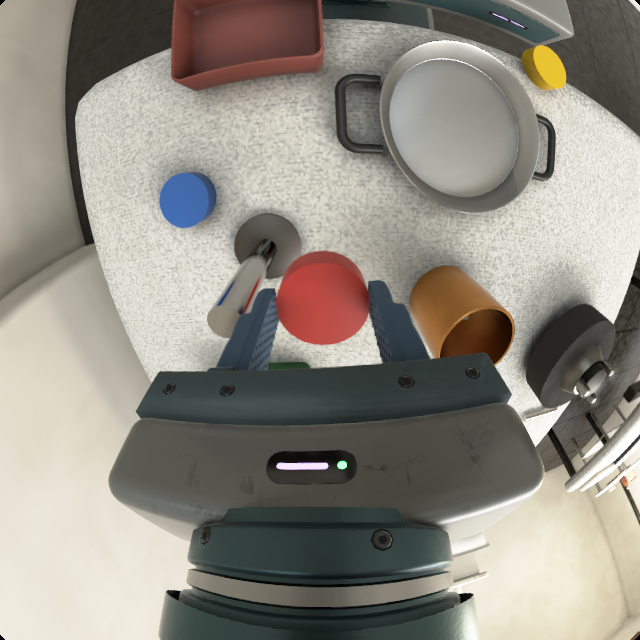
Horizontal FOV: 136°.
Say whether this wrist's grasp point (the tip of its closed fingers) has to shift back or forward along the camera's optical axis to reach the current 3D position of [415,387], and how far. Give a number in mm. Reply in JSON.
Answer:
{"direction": "back", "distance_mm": 96}

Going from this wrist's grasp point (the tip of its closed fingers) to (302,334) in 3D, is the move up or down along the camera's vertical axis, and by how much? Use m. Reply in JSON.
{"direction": "down", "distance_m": 0.022}

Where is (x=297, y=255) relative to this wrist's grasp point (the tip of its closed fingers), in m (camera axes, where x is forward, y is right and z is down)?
(0.105, -0.024, -0.052)

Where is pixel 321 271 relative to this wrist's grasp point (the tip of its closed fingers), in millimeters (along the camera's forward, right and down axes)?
(-16, -1, -14)

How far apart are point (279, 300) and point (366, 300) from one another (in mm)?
51

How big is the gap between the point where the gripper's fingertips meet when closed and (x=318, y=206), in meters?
0.131

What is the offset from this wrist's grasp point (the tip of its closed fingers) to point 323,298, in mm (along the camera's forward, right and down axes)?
(-7, 0, 1)

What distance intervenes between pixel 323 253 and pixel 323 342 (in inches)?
2.21

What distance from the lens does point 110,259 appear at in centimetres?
27.0

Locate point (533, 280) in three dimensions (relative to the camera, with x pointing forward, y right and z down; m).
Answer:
(0.287, 0.293, -0.054)

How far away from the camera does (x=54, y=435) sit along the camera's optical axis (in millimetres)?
468

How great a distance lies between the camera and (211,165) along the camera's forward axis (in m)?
0.224

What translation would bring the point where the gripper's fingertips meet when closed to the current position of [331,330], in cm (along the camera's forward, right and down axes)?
(0.5, 0.6, 2.0)

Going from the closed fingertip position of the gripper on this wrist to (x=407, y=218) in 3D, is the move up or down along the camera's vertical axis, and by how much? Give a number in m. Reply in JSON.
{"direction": "up", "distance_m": 0.091}

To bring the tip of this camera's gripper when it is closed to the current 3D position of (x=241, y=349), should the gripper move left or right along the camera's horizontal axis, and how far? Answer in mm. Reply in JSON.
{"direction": "left", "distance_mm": 34}

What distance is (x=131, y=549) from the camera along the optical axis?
24.14 inches

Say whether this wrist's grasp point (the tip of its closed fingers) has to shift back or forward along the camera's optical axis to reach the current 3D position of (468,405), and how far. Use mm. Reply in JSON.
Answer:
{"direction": "back", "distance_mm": 103}

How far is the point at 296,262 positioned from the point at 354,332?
0.056 m

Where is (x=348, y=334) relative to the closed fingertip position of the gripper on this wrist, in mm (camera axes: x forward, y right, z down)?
(6, 16, 22)

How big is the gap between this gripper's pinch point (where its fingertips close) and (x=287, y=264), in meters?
0.122
